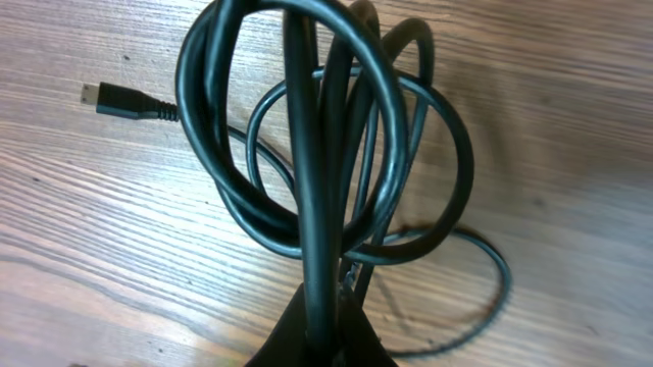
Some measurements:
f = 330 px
Question: Estimate depth: pixel <519, 121>. Roughly is fine. Tell me briefly.
Answer: 0.18 m.

Question: Tell me the distance between the camera and pixel <280, 96>. Roughly is fine. Tell me briefly.
Answer: 0.19 m, roughly.

Question: Depth to pixel <458, 111>, please. Roughly is fine. Tell me briefly.
Answer: Somewhere near 0.18 m.

Question: Would you say pixel <222, 163> sits under 0.1 m away from the camera? Return a boolean.
Answer: true

Question: I want to know how far pixel <494, 113> is from the camera. Roughly is fine. Tell me briefly.
Answer: Close to 0.18 m.

Question: Estimate depth: pixel <524, 93>. Roughly is fine. Tell me briefly.
Answer: 0.17 m or so.

